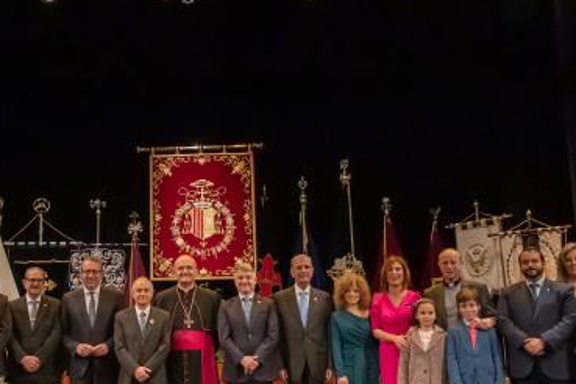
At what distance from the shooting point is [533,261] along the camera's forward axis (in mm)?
5216

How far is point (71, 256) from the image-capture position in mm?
9739

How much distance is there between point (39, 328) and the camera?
532 cm

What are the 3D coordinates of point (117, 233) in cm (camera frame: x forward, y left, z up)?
(994, 213, -52)

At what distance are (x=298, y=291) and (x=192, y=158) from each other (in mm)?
4508

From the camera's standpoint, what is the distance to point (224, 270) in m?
9.56

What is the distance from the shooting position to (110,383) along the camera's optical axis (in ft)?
17.8

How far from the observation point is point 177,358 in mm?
5538

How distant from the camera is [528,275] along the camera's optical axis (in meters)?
5.25

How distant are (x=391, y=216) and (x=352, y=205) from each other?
48 cm

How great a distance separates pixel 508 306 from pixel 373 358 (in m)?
0.93

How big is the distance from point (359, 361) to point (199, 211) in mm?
4609

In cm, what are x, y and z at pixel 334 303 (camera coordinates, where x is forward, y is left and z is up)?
(573, -32, -79)

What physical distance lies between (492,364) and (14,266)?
258 inches

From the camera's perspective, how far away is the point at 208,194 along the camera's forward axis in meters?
9.75

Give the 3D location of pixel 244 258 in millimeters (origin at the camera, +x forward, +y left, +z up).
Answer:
(9634, 531, -795)

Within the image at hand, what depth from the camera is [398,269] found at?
553 cm

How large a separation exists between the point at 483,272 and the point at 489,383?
12.7 ft
